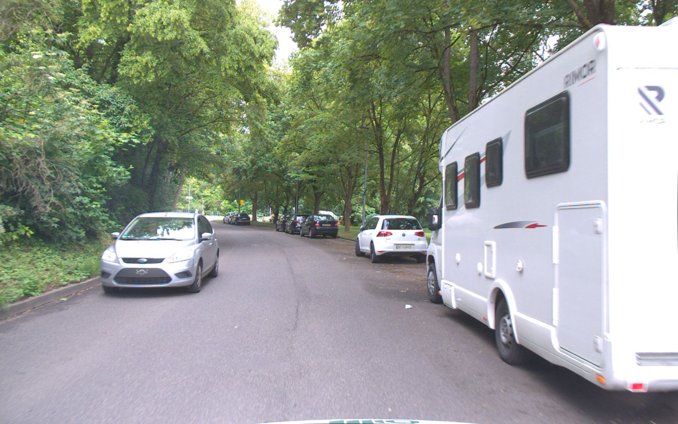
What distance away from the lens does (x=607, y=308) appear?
3945mm

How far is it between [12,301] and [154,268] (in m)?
2.60

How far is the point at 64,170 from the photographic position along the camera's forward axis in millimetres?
12460

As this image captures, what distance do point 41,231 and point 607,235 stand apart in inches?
503

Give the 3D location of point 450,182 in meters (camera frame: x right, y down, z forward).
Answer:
(1.56, -0.37, 8.43)

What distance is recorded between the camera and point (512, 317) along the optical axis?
237 inches

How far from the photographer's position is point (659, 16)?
11.0 ft

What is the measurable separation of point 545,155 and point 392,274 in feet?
31.6

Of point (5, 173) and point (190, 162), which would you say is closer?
point (5, 173)

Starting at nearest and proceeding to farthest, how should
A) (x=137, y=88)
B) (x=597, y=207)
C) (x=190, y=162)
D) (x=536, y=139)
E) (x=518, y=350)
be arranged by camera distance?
(x=597, y=207), (x=536, y=139), (x=518, y=350), (x=137, y=88), (x=190, y=162)

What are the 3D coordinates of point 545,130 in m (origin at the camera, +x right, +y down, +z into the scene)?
(1.79, -0.66, 5.08)

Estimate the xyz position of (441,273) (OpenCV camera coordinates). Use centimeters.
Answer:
(161, 103, 946)

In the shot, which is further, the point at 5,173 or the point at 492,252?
the point at 5,173

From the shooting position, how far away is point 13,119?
13095 millimetres

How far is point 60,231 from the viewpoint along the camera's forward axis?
43.1ft

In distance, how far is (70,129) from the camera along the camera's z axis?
11588 mm

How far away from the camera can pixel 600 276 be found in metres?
4.04

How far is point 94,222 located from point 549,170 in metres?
14.2

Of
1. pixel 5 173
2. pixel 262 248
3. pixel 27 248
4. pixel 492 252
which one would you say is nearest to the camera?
pixel 492 252

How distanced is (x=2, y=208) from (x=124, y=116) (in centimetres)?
785

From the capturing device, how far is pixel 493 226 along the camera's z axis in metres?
6.42

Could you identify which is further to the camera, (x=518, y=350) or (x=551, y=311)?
(x=518, y=350)

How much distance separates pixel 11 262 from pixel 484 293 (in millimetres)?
8782
